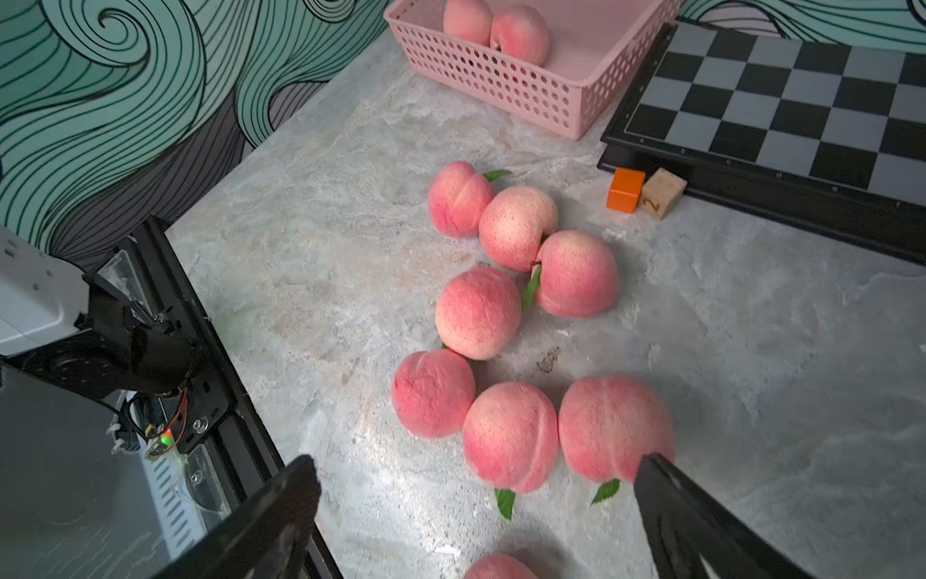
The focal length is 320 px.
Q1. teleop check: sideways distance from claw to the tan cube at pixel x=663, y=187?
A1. The side offset from the fingertips to the tan cube at pixel x=663, y=187 works out to 186 mm to the right.

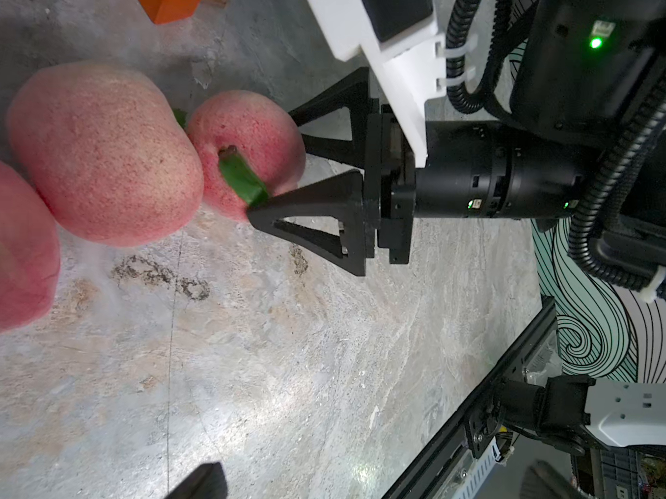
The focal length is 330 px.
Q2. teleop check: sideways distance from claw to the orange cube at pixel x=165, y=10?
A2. The side offset from the fingertips to the orange cube at pixel x=165, y=10 works out to 129 mm to the left.

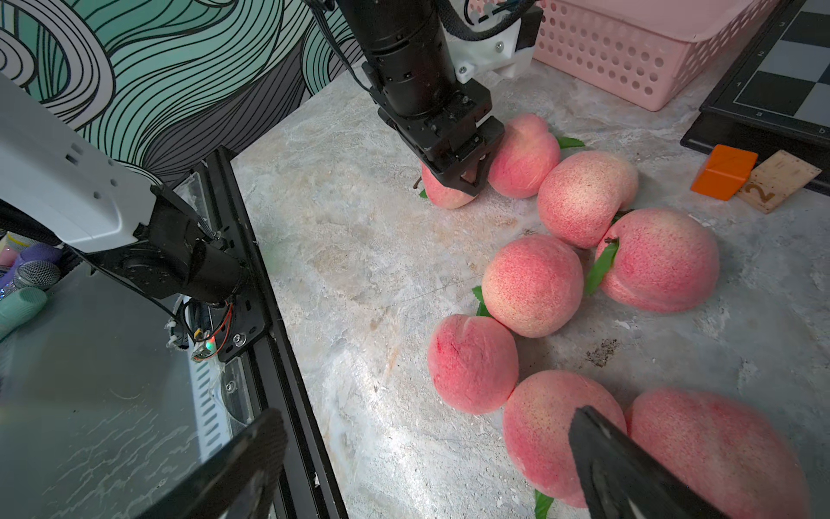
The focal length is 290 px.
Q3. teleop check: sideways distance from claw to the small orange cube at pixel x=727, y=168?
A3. The side offset from the fingertips to the small orange cube at pixel x=727, y=168 works out to 256 mm to the right.

